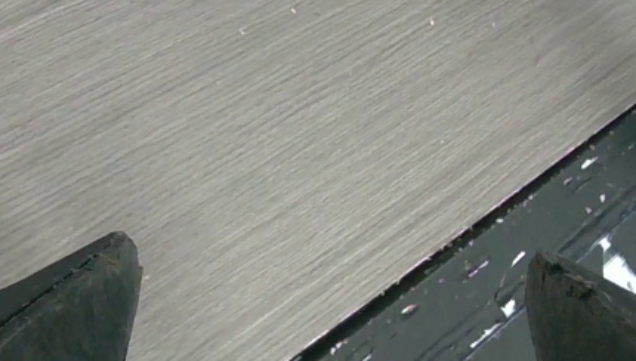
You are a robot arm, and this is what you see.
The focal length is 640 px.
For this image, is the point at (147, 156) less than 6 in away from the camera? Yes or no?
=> No.
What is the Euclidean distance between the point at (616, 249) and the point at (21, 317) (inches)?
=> I'd say 17.7 in.
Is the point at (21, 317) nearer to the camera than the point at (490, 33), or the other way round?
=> Closer: the point at (21, 317)
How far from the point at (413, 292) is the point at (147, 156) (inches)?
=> I get 7.1 in.
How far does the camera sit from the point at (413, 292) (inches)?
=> About 15.7 in.
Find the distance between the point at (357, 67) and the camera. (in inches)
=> About 15.4 in from the camera.
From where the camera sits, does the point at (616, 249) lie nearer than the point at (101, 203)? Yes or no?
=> No.
